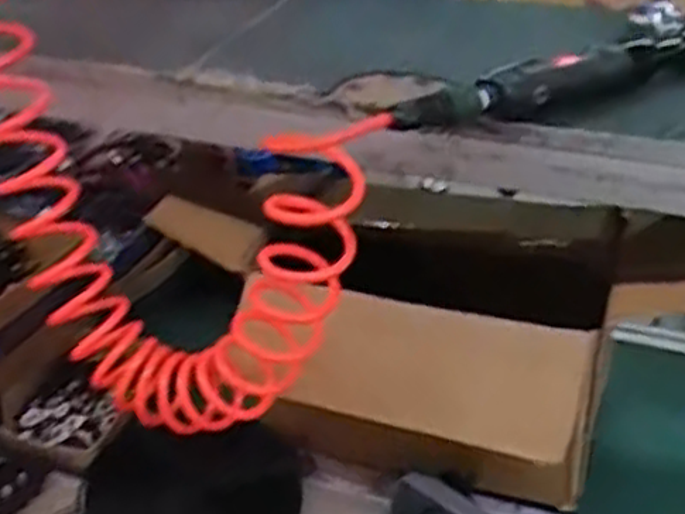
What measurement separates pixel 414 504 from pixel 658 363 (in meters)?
0.37

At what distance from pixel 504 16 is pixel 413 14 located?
14.1cm

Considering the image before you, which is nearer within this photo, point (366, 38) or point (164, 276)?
point (366, 38)

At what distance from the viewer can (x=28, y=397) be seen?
3.172 ft

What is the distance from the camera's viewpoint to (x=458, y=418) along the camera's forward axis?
766 millimetres

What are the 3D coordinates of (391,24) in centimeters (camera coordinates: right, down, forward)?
(5.3, -24.9, 96.8)

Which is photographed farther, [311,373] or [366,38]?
[366,38]

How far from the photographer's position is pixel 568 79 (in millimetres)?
673

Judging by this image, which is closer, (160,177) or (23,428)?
(23,428)

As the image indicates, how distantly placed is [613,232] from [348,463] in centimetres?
34.9

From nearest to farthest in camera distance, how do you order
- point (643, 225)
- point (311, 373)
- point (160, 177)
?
point (311, 373), point (643, 225), point (160, 177)

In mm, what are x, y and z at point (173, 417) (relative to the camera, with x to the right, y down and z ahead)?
(-157, 149, 841)

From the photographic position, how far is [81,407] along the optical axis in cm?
96.7

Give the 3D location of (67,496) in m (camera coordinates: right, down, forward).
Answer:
(-0.267, 0.232, 0.879)

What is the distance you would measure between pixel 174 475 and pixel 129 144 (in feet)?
1.71

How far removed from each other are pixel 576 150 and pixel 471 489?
1.159 feet

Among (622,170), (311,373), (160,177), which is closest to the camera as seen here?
(622,170)

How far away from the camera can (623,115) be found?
69.3cm

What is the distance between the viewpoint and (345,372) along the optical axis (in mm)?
769

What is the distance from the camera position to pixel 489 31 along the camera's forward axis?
1058mm

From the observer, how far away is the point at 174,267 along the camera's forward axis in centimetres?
114.7

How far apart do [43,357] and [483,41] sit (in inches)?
24.17

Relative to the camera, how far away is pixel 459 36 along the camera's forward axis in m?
1.03
